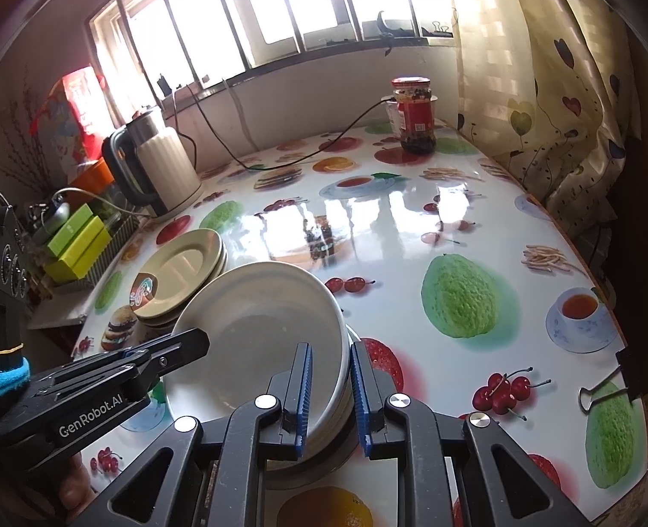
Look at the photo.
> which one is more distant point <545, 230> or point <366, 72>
Point <366, 72>.
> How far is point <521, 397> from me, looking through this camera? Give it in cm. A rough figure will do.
13cm.
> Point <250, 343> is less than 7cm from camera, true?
No.
